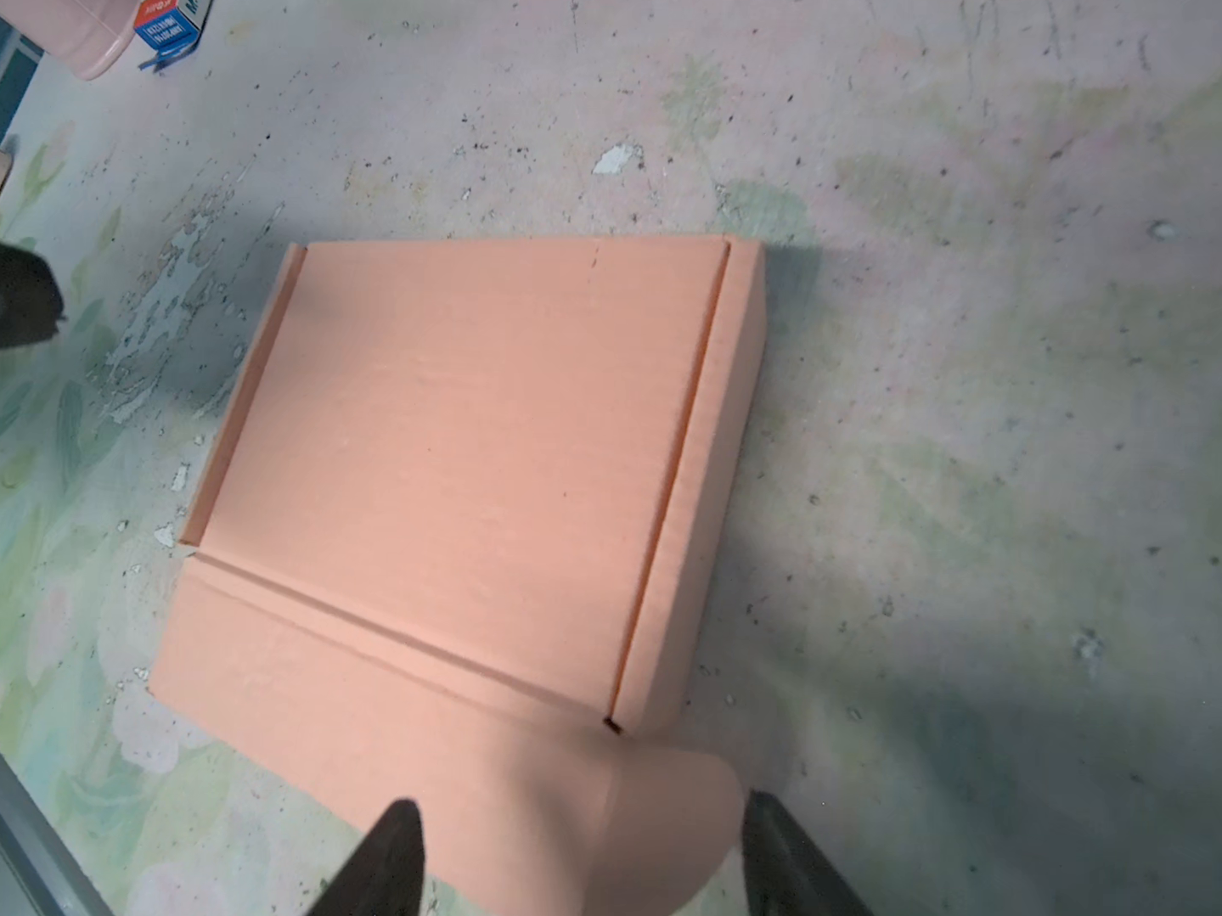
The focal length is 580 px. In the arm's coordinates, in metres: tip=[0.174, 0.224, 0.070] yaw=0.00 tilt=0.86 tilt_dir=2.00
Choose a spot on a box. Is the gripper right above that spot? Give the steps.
Box: pixel (477, 458)
Where the gripper would land: (602, 810)
Offset right in the image ≈ -0.031 m
Offset up in the image ≈ 0.070 m
Image right, in the arm's axes = (cos(yaw), sin(yaw)) = (cos(0.00), sin(0.00)) = (1.000, 0.000)
Image up, in the arm's axes = (-sin(yaw), cos(yaw)) = (0.000, 1.000)
Move = offset right × image right + offset up × image up = -0.031 × (1.000, 0.000) + 0.070 × (0.000, 1.000) = (-0.031, 0.070) m
Goal = tip + move = (0.174, 0.224) + (-0.031, 0.070) = (0.143, 0.294) m
Length of the move = √((-0.031)² + 0.070²) = 0.077 m
Lined up (within 0.02 m)? 0.077 ≥ 0.02, so no
